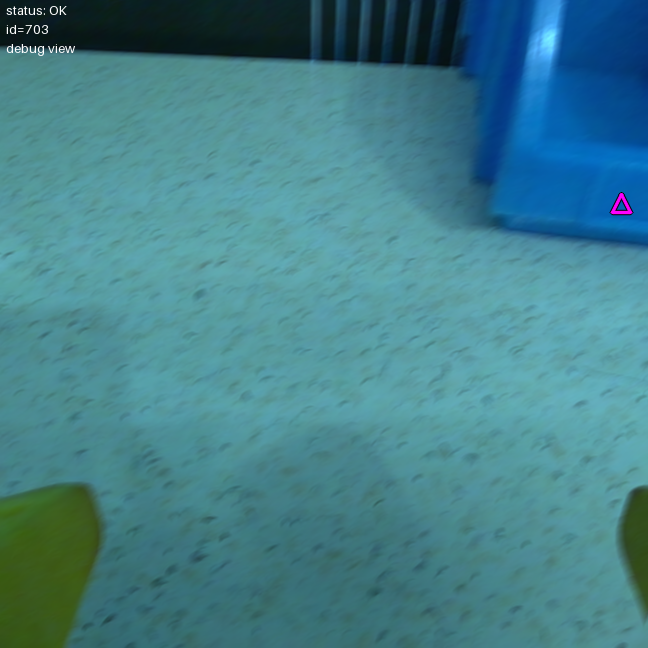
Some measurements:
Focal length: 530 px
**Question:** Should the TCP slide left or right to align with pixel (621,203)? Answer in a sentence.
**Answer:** Pretty sure it's right.

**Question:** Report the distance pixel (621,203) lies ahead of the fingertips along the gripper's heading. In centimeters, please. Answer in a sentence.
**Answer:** I'd say 16.1 centimetres.

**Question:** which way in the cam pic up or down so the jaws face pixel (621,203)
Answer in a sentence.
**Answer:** Go up.

